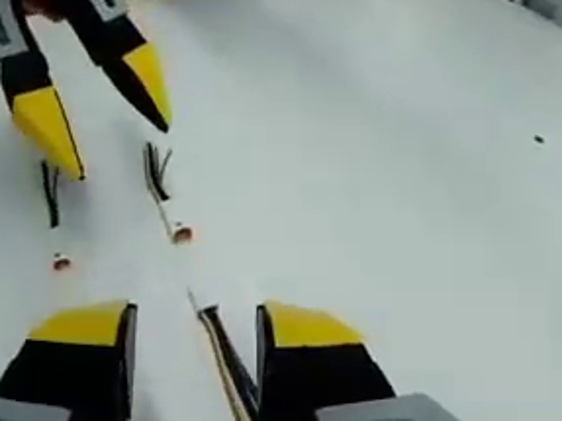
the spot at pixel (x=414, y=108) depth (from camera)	368 millimeters
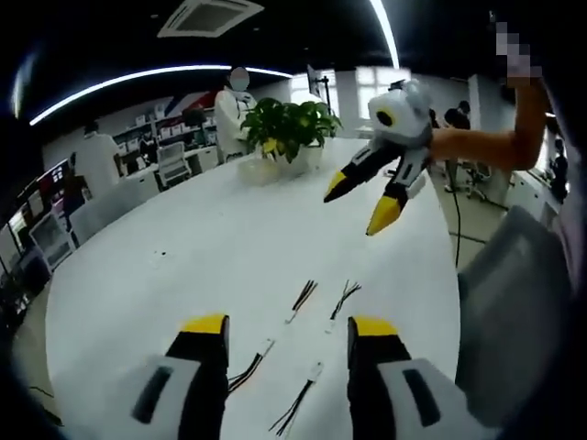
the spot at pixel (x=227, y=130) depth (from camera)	1368 millimeters
